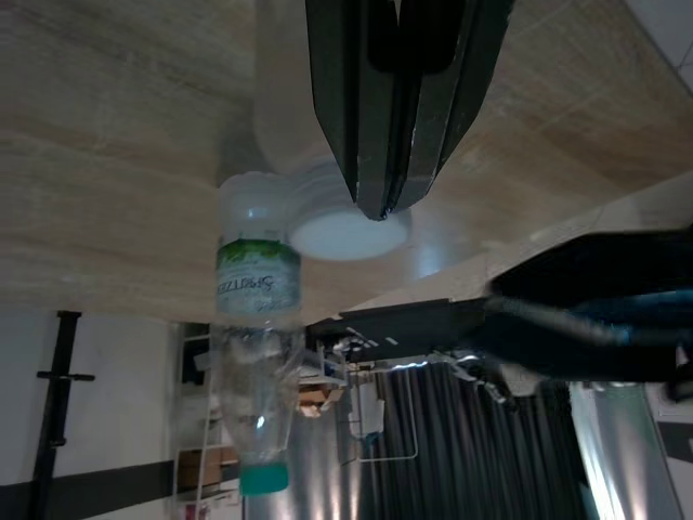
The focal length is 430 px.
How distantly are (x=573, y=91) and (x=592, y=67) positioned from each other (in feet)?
0.057

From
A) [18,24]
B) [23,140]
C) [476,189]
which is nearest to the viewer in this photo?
[18,24]

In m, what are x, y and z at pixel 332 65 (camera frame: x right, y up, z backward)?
(-0.002, 0.031, -0.067)

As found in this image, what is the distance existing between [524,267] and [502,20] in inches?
2.78

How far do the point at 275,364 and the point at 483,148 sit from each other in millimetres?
200

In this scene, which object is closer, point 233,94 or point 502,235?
point 233,94

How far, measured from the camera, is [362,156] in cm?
8.1

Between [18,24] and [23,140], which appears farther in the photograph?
[23,140]

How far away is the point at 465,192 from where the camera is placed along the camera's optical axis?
34.5 centimetres

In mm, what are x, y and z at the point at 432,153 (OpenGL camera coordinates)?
(16, 20, -80)

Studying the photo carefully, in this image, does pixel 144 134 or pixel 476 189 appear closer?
pixel 144 134

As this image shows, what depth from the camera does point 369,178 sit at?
3.43 inches

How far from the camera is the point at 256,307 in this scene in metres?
0.284

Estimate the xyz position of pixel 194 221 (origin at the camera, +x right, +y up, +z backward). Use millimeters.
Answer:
(-130, 34, -364)

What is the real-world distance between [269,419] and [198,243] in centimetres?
20.3

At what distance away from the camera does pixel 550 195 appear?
0.360m

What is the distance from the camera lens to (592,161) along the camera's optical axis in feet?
1.033

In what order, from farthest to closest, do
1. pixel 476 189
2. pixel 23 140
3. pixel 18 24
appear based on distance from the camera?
1. pixel 476 189
2. pixel 23 140
3. pixel 18 24

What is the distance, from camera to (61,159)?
27.1 cm

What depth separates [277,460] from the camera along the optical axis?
0.268 metres

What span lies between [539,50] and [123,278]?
46.4 centimetres

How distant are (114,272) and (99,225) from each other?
0.396ft

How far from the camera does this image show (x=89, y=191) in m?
0.307
